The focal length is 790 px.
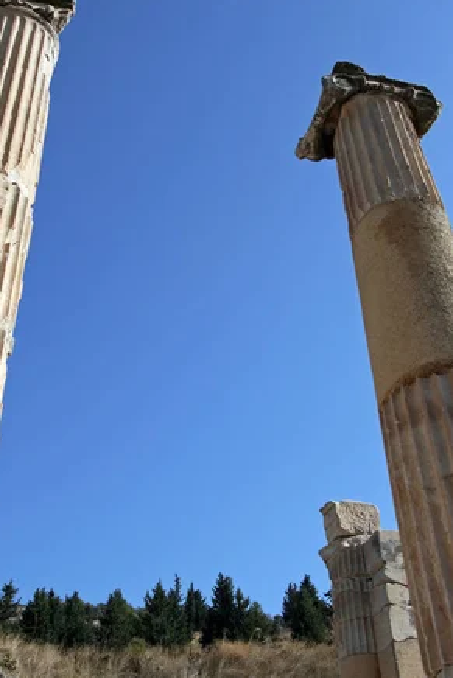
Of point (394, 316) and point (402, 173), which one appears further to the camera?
point (402, 173)

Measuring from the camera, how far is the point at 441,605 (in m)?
4.33

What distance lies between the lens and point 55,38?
7536 millimetres

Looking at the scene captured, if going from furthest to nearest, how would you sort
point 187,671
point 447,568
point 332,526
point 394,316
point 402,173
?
1. point 187,671
2. point 332,526
3. point 402,173
4. point 394,316
5. point 447,568

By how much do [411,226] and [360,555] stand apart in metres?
4.85

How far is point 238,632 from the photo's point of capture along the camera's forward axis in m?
32.4

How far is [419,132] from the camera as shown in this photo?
26.0 ft

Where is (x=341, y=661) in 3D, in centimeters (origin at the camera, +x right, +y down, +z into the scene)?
(132, 369, 893)

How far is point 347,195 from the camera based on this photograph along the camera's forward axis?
6930 mm

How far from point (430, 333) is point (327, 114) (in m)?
3.26

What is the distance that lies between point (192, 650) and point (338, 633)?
713 inches

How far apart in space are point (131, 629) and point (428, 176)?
28.7 metres

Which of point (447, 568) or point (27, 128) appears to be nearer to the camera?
point (447, 568)

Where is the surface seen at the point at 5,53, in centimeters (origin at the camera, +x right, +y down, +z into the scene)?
(-189, -244, 688)

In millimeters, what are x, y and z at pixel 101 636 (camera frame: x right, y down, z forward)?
(-5068, 12142, 31578)

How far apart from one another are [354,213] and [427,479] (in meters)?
2.73

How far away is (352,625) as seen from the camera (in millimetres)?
9006

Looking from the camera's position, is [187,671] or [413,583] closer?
[413,583]

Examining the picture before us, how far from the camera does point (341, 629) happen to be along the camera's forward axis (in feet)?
30.1

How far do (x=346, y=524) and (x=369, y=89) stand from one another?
520cm

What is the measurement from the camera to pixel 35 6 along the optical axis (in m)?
7.40

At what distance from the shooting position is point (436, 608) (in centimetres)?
435

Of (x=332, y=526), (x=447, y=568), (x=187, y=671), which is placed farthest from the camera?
(x=187, y=671)
